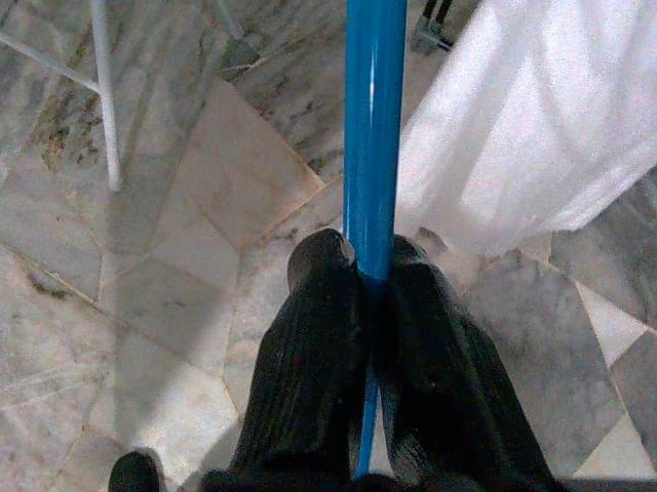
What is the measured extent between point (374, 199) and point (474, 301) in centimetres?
71.8

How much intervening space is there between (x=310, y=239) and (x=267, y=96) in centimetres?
82.9

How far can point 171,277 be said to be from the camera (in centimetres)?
73.3

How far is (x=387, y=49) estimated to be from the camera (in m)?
0.067

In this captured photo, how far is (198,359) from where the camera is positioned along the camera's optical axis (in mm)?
691

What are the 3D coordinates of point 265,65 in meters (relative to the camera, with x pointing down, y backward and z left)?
(-0.374, -0.881, 0.133)

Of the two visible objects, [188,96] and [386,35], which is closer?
[386,35]

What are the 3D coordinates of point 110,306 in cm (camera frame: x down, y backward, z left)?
(11.2, -71.3, 37.4)

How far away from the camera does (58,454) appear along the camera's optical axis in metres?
0.641

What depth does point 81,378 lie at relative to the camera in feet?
2.214

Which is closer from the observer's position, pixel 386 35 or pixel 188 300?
pixel 386 35

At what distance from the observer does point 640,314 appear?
2.412 ft

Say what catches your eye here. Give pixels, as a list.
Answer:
- blue hanger (372, 132)

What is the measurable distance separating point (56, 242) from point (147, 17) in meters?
0.526

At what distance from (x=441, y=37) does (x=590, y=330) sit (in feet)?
2.032

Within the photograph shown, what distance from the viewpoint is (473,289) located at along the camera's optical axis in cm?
74.4

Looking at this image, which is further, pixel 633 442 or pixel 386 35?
pixel 633 442

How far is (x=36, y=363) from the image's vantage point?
0.680 m
